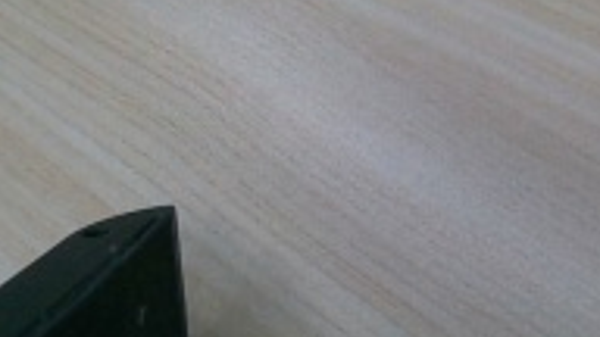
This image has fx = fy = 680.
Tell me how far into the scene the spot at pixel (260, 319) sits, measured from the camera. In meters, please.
Depth: 0.103 m.

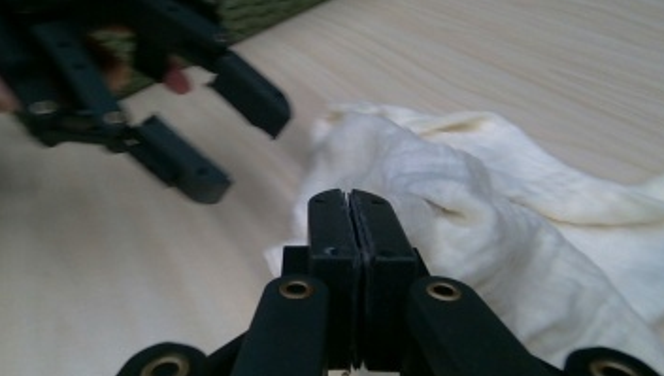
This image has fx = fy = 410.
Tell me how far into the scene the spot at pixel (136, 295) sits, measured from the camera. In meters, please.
Depth: 0.217 m.

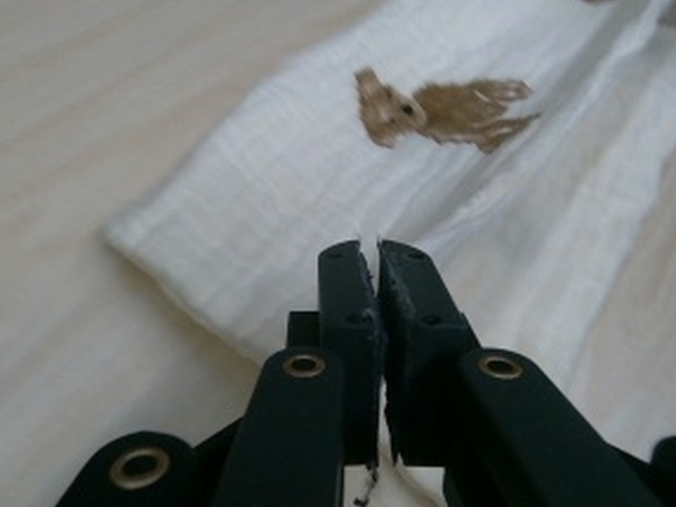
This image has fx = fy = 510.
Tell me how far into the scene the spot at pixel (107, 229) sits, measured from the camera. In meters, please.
Depth: 0.173 m.

